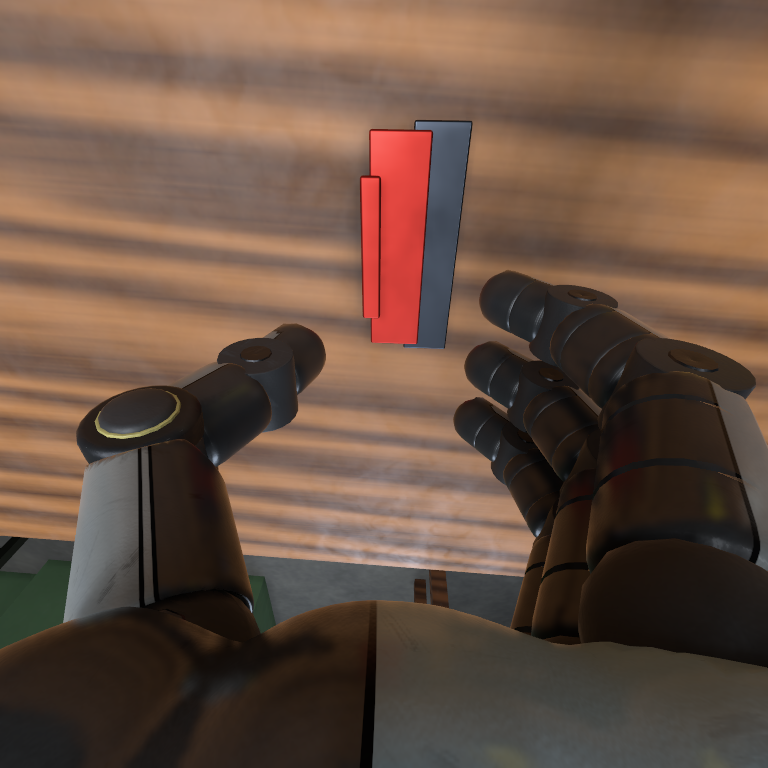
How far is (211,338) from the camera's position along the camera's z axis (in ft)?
1.056

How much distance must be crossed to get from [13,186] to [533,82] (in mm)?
355

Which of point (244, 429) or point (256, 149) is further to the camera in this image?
point (256, 149)

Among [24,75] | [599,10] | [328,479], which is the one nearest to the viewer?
[599,10]

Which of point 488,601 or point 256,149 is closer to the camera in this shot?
point 256,149

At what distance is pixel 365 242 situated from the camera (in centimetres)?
25.9

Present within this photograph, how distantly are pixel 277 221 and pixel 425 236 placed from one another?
0.353 feet

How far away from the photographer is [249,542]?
0.502 metres

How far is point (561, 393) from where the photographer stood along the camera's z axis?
0.123 m

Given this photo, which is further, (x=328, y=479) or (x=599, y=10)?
(x=328, y=479)

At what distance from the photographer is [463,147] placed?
231 mm

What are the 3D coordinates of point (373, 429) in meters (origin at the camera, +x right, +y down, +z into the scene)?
(-0.011, 0.047, 0.374)

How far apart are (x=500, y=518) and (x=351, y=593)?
2.042m

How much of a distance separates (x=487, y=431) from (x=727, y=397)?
0.301 feet

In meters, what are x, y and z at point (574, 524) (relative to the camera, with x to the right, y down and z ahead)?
(0.044, 0.033, 0.085)

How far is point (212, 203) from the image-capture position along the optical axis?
0.851 ft

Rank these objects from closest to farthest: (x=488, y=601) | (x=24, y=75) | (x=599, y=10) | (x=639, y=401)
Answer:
(x=639, y=401) → (x=599, y=10) → (x=24, y=75) → (x=488, y=601)

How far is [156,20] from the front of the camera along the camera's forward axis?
20.6 centimetres

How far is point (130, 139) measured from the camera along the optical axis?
9.44 inches

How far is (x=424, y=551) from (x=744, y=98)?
50.9cm

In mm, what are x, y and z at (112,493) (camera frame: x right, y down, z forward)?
(-57, 23, 76)

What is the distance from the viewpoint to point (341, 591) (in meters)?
2.145

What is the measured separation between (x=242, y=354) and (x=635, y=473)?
115 mm
